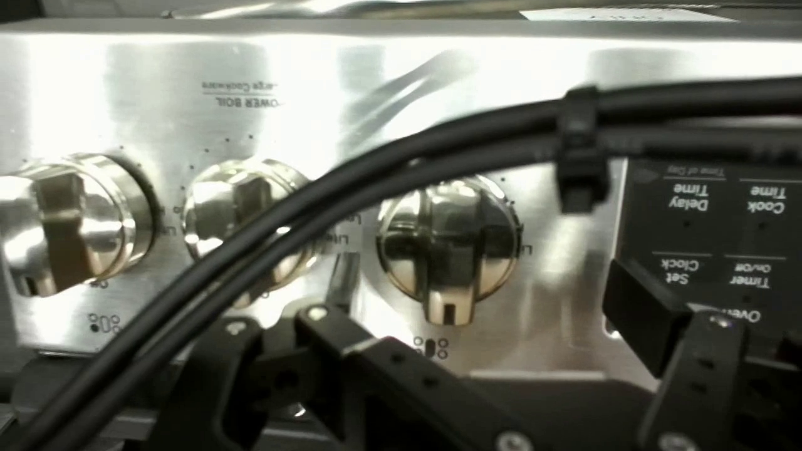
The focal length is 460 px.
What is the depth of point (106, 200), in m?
0.167
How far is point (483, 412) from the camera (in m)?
0.077
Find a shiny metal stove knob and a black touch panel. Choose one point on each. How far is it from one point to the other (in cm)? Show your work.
Shiny metal stove knob: at (452, 243), depth ≈ 14.3 cm
Black touch panel: at (695, 213), depth ≈ 16.2 cm
Gap in the image plane ≈ 8.8 cm
Depth gap = 16.2 − 14.3 = 1.9 cm
Total distance = √(gap in the image plane² + depth gap²) = √(8.8² + 1.9²) = 9.0 cm
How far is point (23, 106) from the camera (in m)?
0.175
